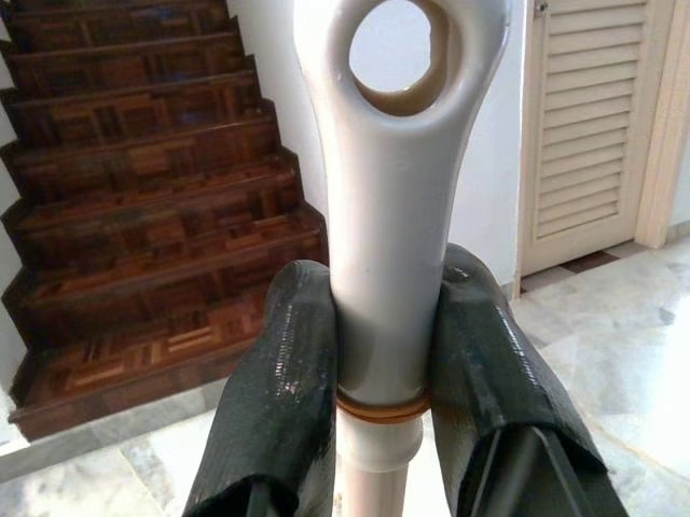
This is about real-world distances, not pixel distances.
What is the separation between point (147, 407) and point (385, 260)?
120.8cm

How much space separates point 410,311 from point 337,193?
2.4cm

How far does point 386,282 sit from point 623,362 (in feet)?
4.173

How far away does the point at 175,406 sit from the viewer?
1126mm

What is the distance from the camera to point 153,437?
1105 mm

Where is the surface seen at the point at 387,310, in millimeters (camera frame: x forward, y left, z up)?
(76, -7, -9)

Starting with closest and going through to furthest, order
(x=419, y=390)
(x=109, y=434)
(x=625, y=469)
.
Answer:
(x=419, y=390) → (x=625, y=469) → (x=109, y=434)

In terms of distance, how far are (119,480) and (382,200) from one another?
46.91 inches

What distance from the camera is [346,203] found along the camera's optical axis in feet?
0.227

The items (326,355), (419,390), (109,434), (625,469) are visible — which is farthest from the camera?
(109,434)

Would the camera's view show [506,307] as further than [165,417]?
No

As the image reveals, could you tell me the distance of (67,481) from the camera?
1.018 metres

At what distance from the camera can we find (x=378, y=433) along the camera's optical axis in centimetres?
9.3

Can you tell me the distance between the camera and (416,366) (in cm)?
8.5

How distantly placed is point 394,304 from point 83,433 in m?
1.255

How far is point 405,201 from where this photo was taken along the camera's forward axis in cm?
6.7

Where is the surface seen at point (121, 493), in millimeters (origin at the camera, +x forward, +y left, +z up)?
(970, 500, -524)

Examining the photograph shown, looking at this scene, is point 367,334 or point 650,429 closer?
point 367,334

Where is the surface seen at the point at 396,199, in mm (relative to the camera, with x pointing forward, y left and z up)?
(66, -7, 9)

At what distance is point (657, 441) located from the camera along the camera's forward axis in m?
0.909

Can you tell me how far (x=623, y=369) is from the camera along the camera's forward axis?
1085 millimetres

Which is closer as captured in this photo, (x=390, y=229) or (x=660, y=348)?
(x=390, y=229)
